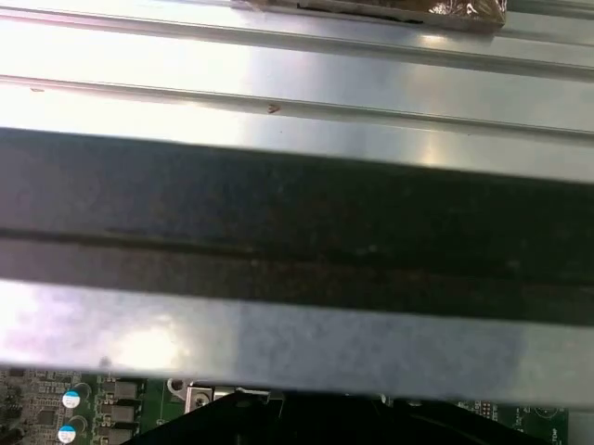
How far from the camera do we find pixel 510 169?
0.21 m

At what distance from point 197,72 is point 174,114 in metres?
0.03

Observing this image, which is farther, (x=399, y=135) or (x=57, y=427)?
(x=399, y=135)

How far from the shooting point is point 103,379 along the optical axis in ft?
0.56

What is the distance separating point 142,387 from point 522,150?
0.793ft

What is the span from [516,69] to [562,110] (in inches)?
1.42

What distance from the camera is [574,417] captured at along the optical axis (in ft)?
0.63

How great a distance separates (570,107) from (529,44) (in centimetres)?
4.4

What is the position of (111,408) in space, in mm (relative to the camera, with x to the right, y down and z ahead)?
(-84, 84, 168)

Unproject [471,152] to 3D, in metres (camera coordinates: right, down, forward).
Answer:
(0.103, -0.043, 0.214)

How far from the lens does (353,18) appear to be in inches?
8.43

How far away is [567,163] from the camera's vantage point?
21.5cm

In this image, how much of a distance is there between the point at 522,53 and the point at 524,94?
0.082 ft

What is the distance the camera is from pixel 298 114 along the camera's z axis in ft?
0.70

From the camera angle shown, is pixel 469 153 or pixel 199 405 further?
pixel 469 153

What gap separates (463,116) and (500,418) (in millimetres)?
162

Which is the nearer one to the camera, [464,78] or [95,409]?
[95,409]

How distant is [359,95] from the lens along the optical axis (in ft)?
0.70

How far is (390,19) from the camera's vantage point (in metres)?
0.21

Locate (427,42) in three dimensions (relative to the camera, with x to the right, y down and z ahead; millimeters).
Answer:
(78, -109, 215)

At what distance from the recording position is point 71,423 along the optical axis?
0.544ft
